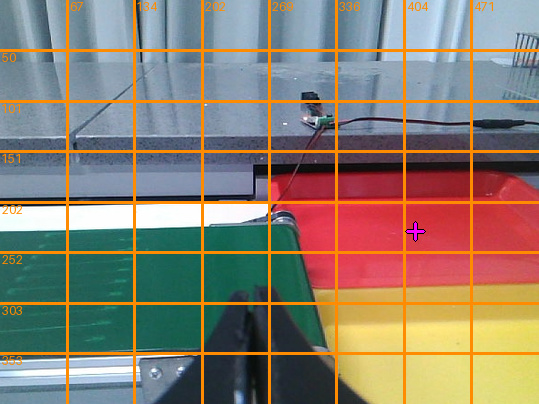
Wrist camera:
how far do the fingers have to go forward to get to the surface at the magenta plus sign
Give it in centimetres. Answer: 36.7
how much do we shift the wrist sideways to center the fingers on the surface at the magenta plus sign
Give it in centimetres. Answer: right 19.0
